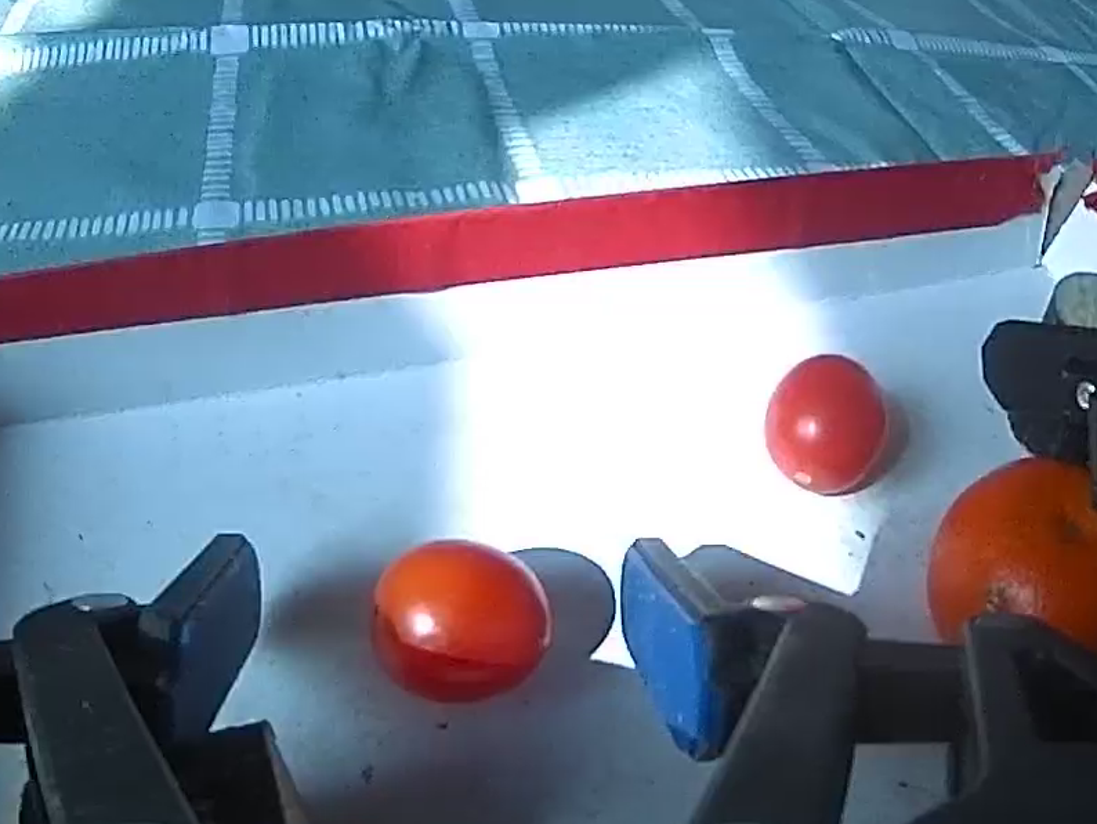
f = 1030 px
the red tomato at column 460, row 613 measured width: 2.7 centimeters
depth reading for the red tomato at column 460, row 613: 14.9 centimeters
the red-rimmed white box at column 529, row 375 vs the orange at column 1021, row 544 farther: The red-rimmed white box
